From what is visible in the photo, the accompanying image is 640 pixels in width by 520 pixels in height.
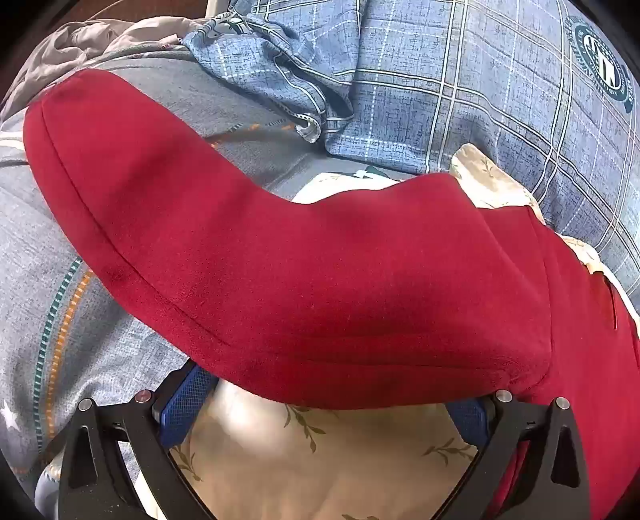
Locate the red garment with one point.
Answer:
(320, 288)

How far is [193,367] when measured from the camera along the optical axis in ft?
0.263

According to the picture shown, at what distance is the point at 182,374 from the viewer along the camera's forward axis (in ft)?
0.247

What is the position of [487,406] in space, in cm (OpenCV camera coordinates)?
(5.3, 4.3, 5.7)

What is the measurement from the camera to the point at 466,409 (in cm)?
6.4

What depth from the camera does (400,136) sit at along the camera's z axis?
0.723 feet

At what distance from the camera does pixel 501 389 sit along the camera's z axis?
0.061 meters

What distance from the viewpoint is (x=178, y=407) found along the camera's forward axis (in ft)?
0.206

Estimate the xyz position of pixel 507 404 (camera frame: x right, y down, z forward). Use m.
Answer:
(0.060, 0.043, 0.055)

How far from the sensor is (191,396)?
7.3 cm

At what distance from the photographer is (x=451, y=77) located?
0.166 metres
